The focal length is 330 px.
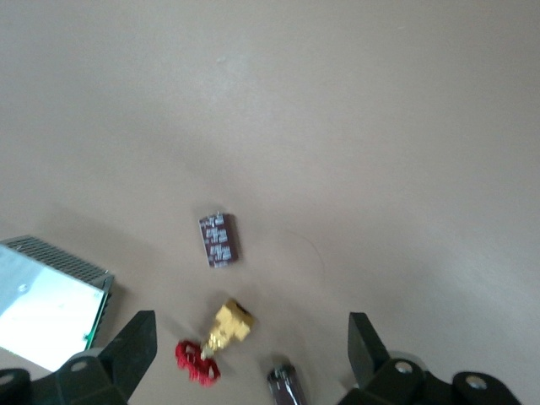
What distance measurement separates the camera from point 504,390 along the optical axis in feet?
0.303

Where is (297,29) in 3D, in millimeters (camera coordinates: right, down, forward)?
(23, -164, 301)

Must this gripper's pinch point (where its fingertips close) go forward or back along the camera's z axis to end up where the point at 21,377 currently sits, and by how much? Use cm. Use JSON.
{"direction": "back", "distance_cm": 6.7}

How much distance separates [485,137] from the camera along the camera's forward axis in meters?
0.291

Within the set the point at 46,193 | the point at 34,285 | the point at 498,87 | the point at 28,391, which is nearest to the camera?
the point at 28,391

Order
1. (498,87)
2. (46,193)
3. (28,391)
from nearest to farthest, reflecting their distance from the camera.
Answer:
(28,391)
(498,87)
(46,193)

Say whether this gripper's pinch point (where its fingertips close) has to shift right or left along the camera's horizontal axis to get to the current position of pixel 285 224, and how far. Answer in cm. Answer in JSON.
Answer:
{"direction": "right", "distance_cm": 2.3}

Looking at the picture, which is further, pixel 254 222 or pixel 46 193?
pixel 46 193

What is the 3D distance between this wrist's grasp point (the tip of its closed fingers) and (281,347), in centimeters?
18.6

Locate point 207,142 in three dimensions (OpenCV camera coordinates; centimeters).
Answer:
(-6.4, -6.2, 32.0)

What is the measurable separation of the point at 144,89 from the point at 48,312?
0.778 ft

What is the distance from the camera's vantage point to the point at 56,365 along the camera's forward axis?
0.318 m

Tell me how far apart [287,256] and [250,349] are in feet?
0.348

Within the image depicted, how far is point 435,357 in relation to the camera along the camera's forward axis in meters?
0.314

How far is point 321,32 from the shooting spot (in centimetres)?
29.8

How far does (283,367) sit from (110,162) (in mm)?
272

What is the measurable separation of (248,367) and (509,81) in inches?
14.36

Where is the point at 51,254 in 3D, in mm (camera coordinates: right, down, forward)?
(-227, 50, 333)

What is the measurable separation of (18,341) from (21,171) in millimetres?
172

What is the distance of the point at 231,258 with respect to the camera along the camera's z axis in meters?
0.302

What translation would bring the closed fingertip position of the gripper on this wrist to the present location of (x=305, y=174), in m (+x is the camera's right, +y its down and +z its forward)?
(0.041, -0.093, 0.148)

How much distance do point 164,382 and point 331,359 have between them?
0.589 feet

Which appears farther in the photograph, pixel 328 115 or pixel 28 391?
pixel 328 115

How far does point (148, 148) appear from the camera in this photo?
1.073 feet

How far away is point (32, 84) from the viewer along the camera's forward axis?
334 millimetres

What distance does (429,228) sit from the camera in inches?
11.95

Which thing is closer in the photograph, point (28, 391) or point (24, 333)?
point (28, 391)
